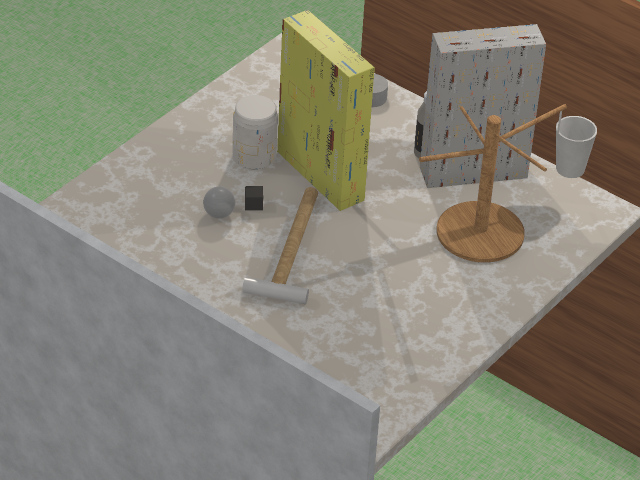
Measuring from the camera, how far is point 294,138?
3.953 meters

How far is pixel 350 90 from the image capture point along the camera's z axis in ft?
12.251

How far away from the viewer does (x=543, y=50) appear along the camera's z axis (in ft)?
12.498

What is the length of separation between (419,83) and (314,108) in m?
0.751

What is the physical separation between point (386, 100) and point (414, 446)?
910mm

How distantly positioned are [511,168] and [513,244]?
7.58 inches

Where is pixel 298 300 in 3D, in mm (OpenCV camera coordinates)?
(-36, 102, 3712)

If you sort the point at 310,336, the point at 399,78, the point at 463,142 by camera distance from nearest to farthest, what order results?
the point at 310,336 < the point at 463,142 < the point at 399,78

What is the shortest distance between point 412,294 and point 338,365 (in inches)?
8.62

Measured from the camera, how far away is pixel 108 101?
5571 millimetres

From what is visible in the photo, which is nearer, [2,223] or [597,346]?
[2,223]

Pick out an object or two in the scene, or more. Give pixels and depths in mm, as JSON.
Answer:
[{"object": "block", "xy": [253, 197], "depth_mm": 3881}, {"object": "box", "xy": [483, 92], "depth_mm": 3845}]

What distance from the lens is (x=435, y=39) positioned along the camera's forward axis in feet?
12.454

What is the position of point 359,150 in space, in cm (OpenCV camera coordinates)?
(6.9, -15.7, 384.3)

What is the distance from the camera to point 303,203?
3884 mm

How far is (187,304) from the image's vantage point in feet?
11.490

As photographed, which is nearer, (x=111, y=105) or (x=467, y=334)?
(x=467, y=334)

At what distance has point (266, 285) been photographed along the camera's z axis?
3719mm
